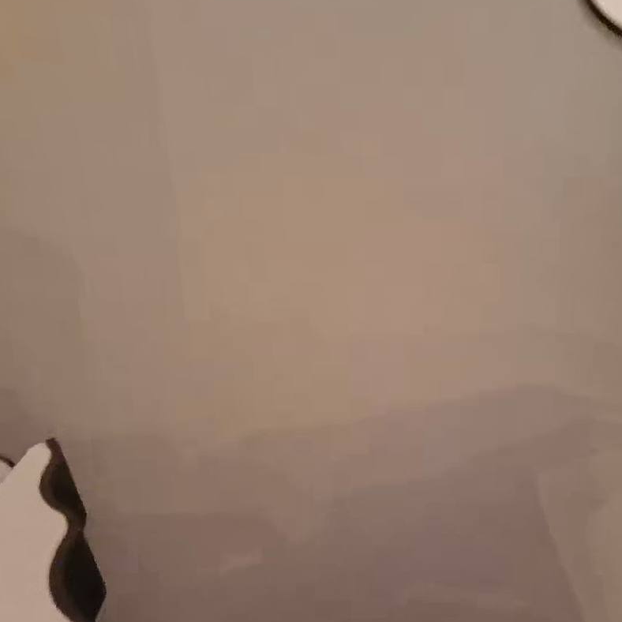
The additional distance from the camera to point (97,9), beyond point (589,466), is 0.091 m.
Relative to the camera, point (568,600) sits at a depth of 0.132 m.
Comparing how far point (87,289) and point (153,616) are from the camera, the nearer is point (153,616).
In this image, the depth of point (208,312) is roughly 0.182 m.
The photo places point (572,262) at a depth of 0.183 m.
